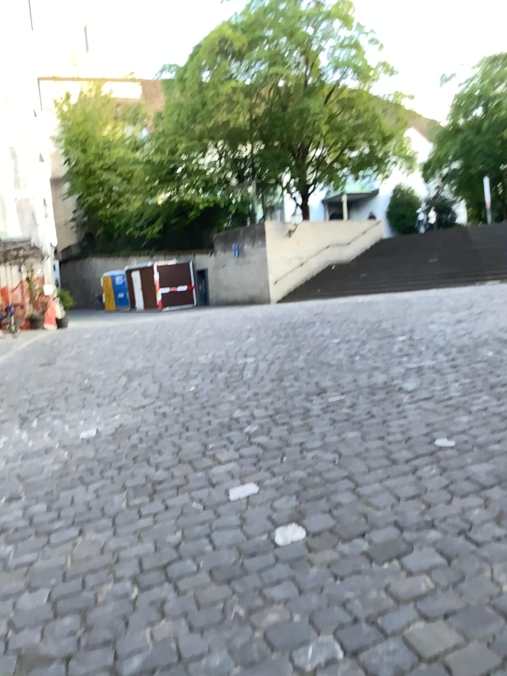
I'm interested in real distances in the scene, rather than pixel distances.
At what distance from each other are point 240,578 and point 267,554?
0.61 feet

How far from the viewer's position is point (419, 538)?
93.0 inches

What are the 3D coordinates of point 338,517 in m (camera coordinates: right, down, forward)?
(0.40, 0.88, 2.65)

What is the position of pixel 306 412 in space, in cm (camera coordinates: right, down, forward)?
(44, 66, 454)

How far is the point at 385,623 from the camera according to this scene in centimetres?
188

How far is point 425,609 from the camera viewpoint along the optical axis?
192cm

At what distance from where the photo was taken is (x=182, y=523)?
2.81 m

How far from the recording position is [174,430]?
4.46 meters

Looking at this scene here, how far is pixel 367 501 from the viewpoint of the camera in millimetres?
2770

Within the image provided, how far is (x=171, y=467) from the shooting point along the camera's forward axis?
362 centimetres

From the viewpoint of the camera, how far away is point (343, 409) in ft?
14.8

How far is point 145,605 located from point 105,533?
72 cm

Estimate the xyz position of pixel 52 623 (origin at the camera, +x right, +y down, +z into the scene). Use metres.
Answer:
(-0.75, 1.11, 2.12)

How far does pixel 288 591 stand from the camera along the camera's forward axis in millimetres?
2131

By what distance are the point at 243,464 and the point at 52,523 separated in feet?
3.74

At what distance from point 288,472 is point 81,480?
4.47 feet

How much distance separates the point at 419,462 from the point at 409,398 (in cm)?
144
